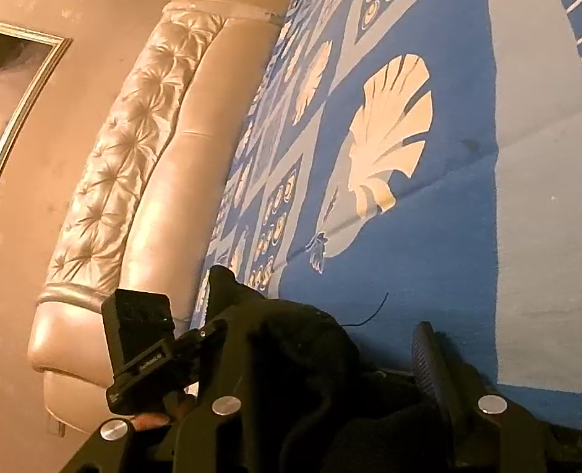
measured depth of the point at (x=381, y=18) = 0.29 m
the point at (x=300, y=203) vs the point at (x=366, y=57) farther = the point at (x=300, y=203)
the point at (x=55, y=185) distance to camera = 1.39 m
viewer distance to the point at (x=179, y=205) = 1.20 m
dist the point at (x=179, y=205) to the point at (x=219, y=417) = 1.18 m
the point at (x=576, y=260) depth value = 0.07 m
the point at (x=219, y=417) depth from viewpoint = 0.08 m
